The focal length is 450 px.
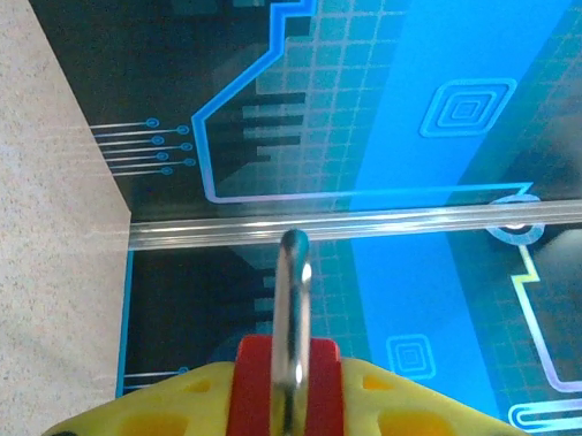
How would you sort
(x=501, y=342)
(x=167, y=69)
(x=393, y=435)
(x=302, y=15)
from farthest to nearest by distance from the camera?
(x=501, y=342)
(x=167, y=69)
(x=302, y=15)
(x=393, y=435)

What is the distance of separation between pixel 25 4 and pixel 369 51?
378 millimetres

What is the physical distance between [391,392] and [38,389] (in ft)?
1.457

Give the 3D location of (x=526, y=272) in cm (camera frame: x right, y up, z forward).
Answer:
(44.2, -10.2, 85.3)

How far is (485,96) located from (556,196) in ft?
1.267

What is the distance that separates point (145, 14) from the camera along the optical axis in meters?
0.474

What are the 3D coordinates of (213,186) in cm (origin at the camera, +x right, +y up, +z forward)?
(-13.2, 5.3, 76.1)

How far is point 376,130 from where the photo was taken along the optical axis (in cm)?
68.2

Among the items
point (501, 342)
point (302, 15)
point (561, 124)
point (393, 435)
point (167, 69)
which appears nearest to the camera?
point (393, 435)

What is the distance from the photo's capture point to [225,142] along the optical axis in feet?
2.188

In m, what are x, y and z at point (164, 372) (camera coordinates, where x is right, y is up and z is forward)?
(-0.210, -0.256, 0.732)

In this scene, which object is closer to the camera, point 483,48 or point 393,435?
point 393,435

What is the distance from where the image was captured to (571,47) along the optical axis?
58.3 centimetres

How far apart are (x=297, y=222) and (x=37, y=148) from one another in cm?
50.6

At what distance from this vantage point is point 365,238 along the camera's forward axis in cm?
87.7

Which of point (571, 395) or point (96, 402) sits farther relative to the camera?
point (571, 395)

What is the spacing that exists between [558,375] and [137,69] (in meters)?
0.803

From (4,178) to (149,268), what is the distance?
468mm

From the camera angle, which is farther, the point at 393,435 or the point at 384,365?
the point at 384,365

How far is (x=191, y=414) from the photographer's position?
0.222 ft

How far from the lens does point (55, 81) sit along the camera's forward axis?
495 millimetres

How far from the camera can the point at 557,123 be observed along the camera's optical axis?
712 millimetres

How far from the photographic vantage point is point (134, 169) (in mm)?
697
